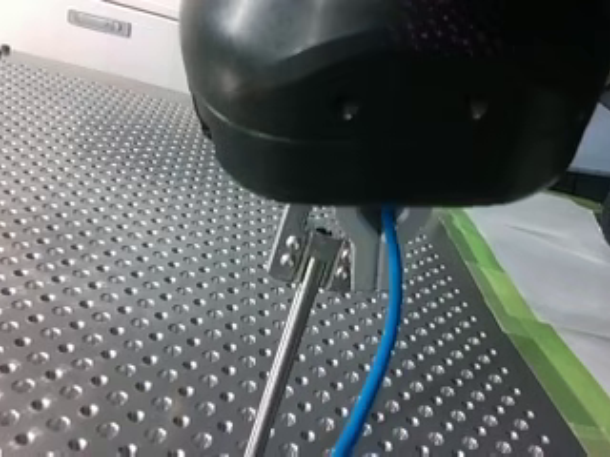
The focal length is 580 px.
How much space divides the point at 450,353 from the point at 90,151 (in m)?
0.357

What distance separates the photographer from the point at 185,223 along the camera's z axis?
447 mm

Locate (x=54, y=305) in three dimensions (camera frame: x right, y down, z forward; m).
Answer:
(-0.134, 0.042, 0.319)

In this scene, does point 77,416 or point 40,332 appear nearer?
point 77,416

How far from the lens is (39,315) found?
309 millimetres

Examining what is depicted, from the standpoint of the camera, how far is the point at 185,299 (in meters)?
0.355

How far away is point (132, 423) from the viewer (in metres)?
0.258

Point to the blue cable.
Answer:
(386,343)

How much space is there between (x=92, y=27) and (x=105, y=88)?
0.494 m

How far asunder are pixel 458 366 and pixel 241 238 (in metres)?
0.188

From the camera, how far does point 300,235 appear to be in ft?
0.634

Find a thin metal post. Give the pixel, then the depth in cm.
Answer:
(283, 358), 21.7 cm

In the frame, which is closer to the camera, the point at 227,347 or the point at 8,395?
the point at 8,395

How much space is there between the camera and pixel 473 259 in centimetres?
53.3

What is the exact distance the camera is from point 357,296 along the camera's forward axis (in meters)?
0.412

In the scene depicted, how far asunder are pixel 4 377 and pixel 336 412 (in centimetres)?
15.7

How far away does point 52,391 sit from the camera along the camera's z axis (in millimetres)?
264

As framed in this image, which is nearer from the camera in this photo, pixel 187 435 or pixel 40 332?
pixel 187 435

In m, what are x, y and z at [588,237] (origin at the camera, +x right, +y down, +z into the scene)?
(0.383, 0.012, 0.769)
